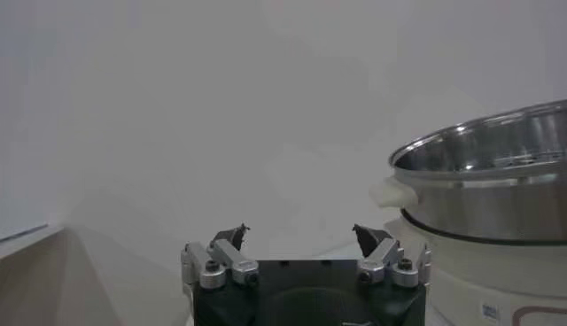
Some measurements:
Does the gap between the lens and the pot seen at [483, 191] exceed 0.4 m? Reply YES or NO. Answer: NO.
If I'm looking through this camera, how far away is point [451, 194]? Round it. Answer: Roughly 0.28 m.
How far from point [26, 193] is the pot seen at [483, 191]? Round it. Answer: Roughly 0.82 m.
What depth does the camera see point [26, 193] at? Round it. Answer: Roughly 0.62 m.
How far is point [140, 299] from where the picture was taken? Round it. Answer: Roughly 0.68 m.
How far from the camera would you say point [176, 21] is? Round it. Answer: Roughly 0.57 m.
